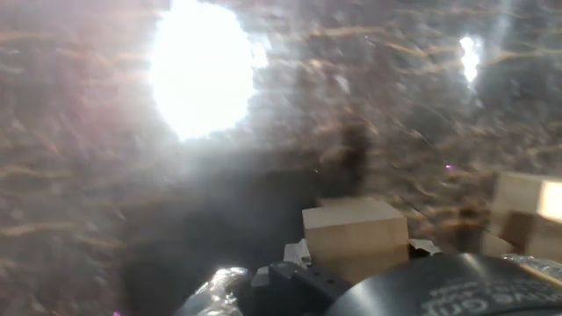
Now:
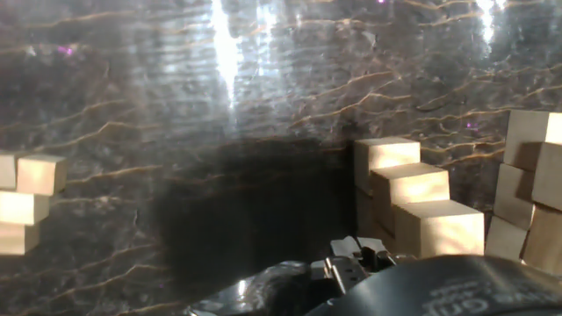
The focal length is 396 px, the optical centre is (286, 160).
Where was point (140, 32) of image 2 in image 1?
[58, 58]
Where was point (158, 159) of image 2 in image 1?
[72, 215]
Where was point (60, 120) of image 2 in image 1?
out of view
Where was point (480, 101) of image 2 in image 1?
[465, 160]
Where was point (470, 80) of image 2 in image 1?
[454, 136]
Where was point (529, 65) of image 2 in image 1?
[521, 123]
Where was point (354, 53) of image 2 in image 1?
[323, 100]
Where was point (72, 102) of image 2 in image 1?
out of view
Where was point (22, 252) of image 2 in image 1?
out of view
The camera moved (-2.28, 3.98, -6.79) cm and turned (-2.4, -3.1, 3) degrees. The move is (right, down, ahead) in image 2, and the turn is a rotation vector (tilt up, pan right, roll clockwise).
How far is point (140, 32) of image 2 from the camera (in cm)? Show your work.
Match in image 1: (58, 58)
Lens distortion: small
With the camera's turn undone = (58, 58) rotated by (2.4, 3.1, -3) degrees = (78, 55)
Parallax in x = 78 - 140 = -62 px
Pixels from centre = 78 - 286 = -208 px
Depth = (focal length * move right - pixels from centre * move ahead) / parallax = (396 * (-2.28) - (-208) * (-6.79)) / (-62) = (-902.88 - 1412.32) / (-62) = -2315.2 / (-62) = 37.3 cm
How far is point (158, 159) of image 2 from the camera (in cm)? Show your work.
Match in image 1: (72, 215)
Lens distortion: small
With the camera's turn undone = (72, 215) rotated by (2.4, 3.1, -3) degrees = (103, 207)
Parallax in x = 103 - 158 = -55 px
Pixels from centre = 103 - 286 = -183 px
Depth = (focal length * move right - pixels from centre * move ahead) / parallax = (396 * (-2.28) - (-183) * (-6.79)) / (-55) = (-902.88 - 1242.57) / (-55) = -2145.45 / (-55) = 39.0 cm
